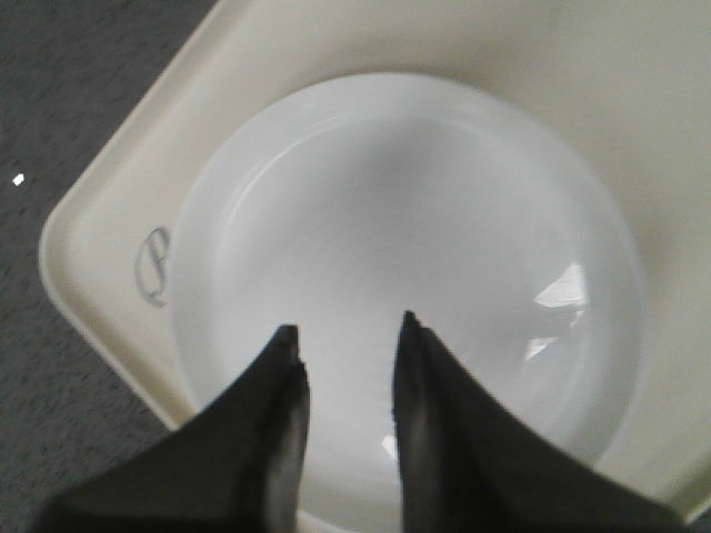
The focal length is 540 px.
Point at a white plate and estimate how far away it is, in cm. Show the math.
Position in the image: (376, 197)
Opposite edges: (183, 366), (620, 217)
Size in the image = √((620 − 183)² + (366 − 217)²) = 462 px
Actual size ≈ 18.5 cm
Depth = focal length × actual size / size in the image = 540 × 18.5 / 462 = 21.6 cm
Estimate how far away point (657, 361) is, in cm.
20.2
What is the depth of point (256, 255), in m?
0.23
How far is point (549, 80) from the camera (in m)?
0.21
